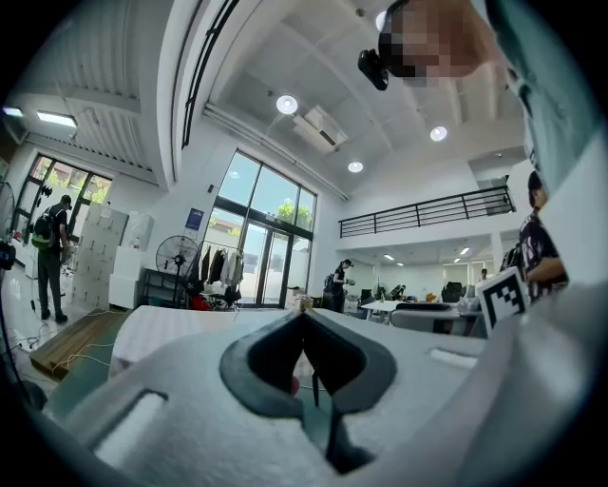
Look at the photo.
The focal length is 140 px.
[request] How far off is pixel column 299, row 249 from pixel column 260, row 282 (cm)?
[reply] It's about 175.3 centimetres.
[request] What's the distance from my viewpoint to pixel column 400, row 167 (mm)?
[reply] About 4524 millimetres.
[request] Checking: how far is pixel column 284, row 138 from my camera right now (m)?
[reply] Maybe 4.321 metres.
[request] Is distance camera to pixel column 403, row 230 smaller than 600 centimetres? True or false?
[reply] True
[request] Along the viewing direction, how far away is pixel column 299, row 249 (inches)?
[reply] It's roughly 195.5 inches from the lens.
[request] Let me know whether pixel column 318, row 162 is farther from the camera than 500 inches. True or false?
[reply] False
